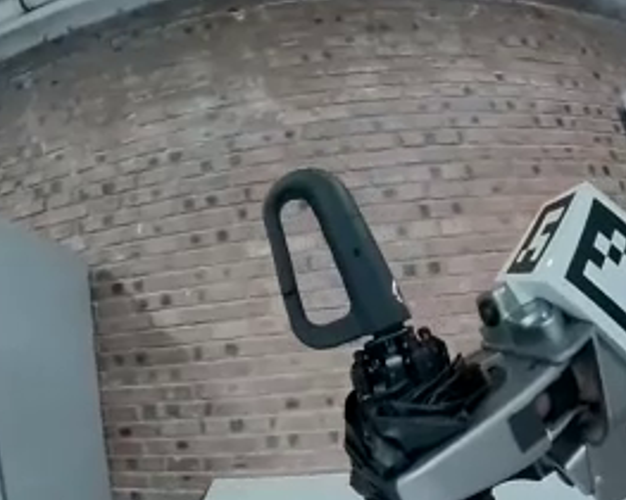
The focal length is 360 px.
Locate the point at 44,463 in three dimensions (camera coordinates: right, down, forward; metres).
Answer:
(-0.553, 0.454, 0.530)

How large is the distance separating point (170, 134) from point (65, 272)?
1.980ft

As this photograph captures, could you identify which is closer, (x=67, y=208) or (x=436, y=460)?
(x=436, y=460)

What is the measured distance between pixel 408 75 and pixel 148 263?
1106mm

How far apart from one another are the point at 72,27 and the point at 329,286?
150.0 centimetres

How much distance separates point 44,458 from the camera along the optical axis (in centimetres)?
53.4

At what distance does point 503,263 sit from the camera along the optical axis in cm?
120.9

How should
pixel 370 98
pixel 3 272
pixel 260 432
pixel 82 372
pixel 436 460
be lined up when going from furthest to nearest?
pixel 370 98 > pixel 260 432 > pixel 82 372 > pixel 3 272 > pixel 436 460

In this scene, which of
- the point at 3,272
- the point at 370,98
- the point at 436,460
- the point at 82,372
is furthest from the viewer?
the point at 370,98

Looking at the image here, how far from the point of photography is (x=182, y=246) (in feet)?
3.58

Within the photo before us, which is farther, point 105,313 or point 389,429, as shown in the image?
point 105,313

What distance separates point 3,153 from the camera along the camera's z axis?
1086 mm

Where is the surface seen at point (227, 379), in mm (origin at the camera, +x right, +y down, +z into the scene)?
(-243, 389, 1020)

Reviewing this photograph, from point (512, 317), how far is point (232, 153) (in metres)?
1.08

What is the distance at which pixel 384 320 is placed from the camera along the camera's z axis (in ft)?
0.71

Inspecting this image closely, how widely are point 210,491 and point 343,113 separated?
1.27 metres

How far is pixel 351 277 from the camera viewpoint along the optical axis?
8.92 inches

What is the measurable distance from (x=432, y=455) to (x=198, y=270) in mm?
1006

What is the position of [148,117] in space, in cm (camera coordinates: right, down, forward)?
(-53.9, -48.8, 117.4)

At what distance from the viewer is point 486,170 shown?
1.27m

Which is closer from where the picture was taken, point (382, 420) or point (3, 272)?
point (382, 420)

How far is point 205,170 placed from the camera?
3.780ft

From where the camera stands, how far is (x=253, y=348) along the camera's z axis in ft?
3.45
